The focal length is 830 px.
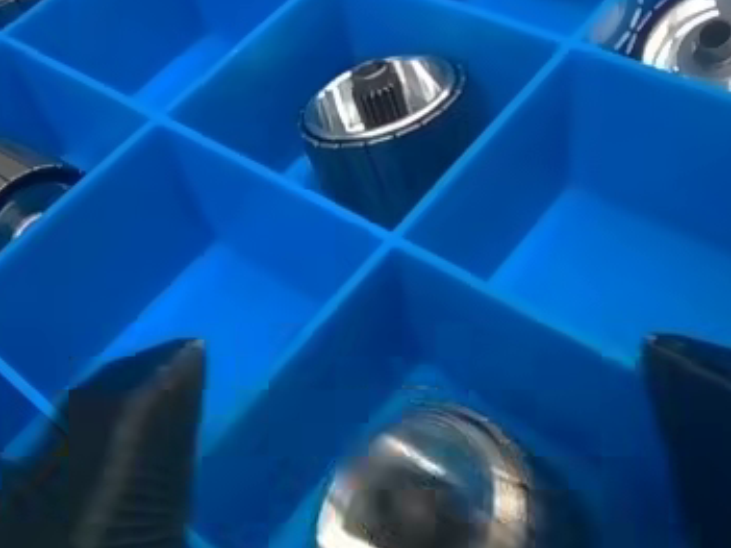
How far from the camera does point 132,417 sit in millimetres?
77

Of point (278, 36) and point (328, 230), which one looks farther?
point (278, 36)

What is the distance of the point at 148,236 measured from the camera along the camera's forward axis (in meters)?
0.16

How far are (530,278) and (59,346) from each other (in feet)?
0.29

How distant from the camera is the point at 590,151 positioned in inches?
6.16

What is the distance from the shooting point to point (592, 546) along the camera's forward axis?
116 mm

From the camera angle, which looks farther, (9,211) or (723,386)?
(9,211)

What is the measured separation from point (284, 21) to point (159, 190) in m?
0.04

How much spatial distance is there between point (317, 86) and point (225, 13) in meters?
0.04

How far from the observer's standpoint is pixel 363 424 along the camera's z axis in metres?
0.14

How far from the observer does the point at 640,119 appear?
0.14 m

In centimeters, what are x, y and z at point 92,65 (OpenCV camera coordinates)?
(-6.7, -5.1, 19.8)

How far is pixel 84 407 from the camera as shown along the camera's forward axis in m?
0.08

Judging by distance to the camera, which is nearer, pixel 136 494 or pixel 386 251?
pixel 136 494

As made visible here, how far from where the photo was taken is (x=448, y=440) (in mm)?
116

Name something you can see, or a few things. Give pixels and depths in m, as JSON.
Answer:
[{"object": "roller", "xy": [440, 528], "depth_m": 0.107}]

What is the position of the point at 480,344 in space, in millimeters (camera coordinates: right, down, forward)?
(18, 11, 127)

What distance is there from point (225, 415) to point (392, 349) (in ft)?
0.11
